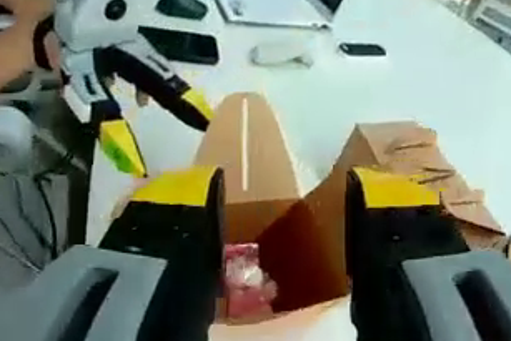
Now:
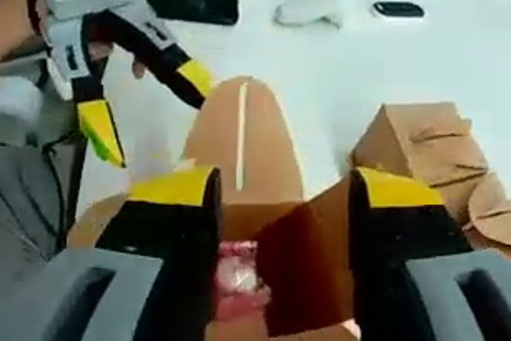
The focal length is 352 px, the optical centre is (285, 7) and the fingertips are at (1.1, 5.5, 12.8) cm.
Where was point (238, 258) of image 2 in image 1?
[243, 257]
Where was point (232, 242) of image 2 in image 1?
[236, 244]
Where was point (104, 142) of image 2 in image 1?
[128, 156]
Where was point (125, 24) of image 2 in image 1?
[129, 57]
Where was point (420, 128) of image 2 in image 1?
[391, 141]
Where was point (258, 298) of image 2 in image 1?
[265, 292]
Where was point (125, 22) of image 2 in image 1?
[129, 56]
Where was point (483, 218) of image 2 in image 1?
[454, 205]
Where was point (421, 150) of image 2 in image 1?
[394, 159]
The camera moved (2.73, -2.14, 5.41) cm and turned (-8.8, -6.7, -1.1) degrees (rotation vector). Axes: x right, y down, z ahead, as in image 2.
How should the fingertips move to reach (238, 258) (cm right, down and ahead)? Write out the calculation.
Same point in image 1: (243, 257)
Lens distortion: large, but it mostly cancels out here
Without the rotation = (243, 257) rotated by (8.8, 6.7, 1.1) degrees = (282, 181)
Parallax in y = 181 - 258 = -77 px
Pixels from centre = 181 - 7 = 174 px
Depth = (focal length · move down - pixels from centre · move ahead) / parallax = (352 · (-2.14) - 174 · 5.41) / (-77) = (-753.28 - 941.34) / (-77) = -1694.62 / (-77) = 22.0 cm
Right of the camera ≈ -3.6 cm
Down from the camera ≈ 19.5 cm
From the fingertips = (right, down, depth) - fingertips = (-3.6, 19.5, 22.0) - (1.1, 5.5, 12.8) = (-4.7, 14.0, 9.2) cm
Between the fingers? no
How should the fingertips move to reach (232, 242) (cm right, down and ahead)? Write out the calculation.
Same point in image 1: (236, 244)
Lens distortion: large, but it mostly cancels out here
Without the rotation = (236, 244) rotated by (8.8, 6.7, 1.1) degrees = (276, 170)
Parallax in y = 170 - 242 = -72 px
Pixels from centre = 170 - 7 = 163 px
Depth = (focal length · move down - pixels from centre · move ahead) / parallax = (352 · (-2.14) - 163 · 5.41) / (-72) = (-753.28 - 881.83) / (-72) = -1635.11 / (-72) = 22.7 cm
Right of the camera ≈ -4.1 cm
Down from the camera ≈ 18.3 cm
From the fingertips = (right, down, depth) - fingertips = (-4.1, 18.3, 22.7) - (1.1, 5.5, 12.8) = (-5.2, 12.8, 9.9) cm
Between the fingers? no
